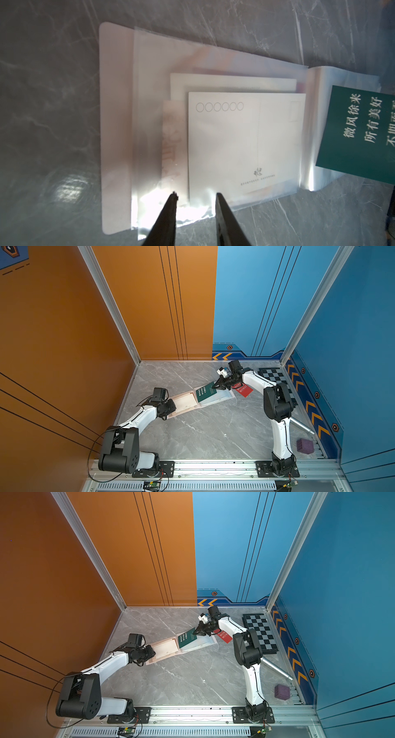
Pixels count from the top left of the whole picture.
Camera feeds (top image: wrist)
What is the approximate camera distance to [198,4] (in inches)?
4.75

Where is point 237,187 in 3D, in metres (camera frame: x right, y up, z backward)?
(0.039, -0.059, -0.145)

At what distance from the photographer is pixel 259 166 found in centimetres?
15.0

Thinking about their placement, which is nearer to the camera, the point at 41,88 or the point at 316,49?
the point at 41,88

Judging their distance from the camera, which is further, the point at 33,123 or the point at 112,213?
the point at 112,213

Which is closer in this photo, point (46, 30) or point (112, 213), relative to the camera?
point (46, 30)

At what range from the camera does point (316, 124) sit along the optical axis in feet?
0.565

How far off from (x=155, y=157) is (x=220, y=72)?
0.299 ft

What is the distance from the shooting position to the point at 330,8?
19.4cm

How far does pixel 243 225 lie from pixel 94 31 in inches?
8.73

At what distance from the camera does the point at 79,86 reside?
0.311 ft

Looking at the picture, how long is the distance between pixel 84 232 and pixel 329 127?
9.97 inches

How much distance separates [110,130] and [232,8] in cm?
14.6

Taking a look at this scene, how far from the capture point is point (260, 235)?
187mm

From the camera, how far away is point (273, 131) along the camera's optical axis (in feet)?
0.497

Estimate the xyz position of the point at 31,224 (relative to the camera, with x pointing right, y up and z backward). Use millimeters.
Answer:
(-106, -61, -94)

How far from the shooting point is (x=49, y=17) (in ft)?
0.280
